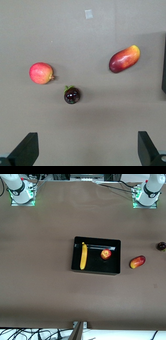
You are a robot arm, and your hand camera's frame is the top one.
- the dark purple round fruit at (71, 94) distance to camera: 587 mm
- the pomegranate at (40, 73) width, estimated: 78 mm
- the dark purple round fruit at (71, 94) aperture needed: 57 mm
